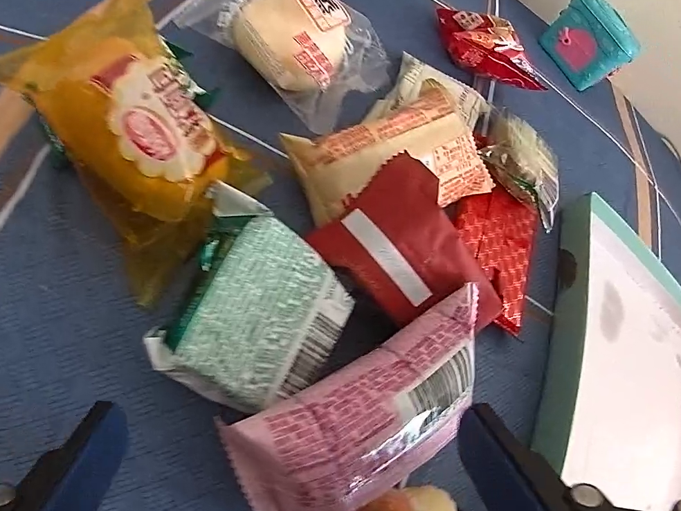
Query: Would you mind estimating how wide the green packet at (257, 324) is?
Result: Approximately 5.3 cm
Query: Quick one: the pink packet at (319, 455) or the green packet at (257, 324), which is farther out from the camera?
Result: The green packet
Query: how far the pink packet at (319, 455) from the green packet at (257, 324)
Result: Approximately 4.7 cm
